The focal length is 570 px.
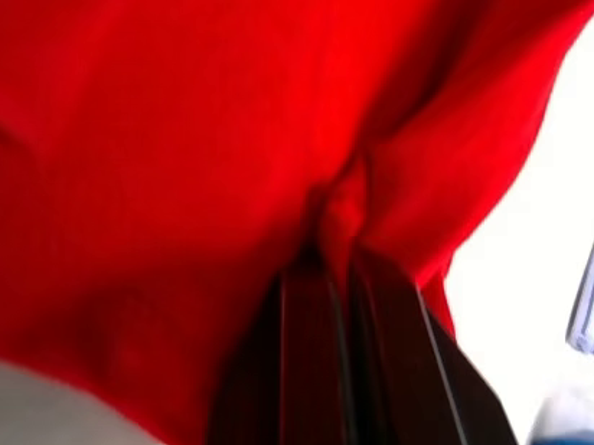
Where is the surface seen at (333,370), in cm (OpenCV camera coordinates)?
(0.4, 1.7, 6.4)

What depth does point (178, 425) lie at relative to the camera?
80 millimetres

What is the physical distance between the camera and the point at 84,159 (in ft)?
0.214

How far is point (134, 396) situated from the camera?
0.076 m

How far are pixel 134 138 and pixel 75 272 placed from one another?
1.8cm

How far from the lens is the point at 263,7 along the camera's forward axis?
3.00 inches

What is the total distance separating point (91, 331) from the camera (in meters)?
0.072

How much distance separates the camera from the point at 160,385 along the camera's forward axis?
0.254 feet

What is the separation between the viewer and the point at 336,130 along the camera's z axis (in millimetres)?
92

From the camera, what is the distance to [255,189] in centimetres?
8.0

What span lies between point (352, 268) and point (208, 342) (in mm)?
23

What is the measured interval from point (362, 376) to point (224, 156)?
0.111ft

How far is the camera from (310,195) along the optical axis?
88 mm

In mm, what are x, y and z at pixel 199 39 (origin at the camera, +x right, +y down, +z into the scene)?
(-12, -23, 71)

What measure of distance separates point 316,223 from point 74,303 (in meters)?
0.037

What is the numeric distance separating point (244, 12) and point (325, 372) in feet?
0.155

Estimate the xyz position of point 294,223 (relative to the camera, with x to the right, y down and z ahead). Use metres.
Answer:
(0.000, 0.000, 0.085)

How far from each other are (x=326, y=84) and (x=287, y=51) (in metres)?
0.010
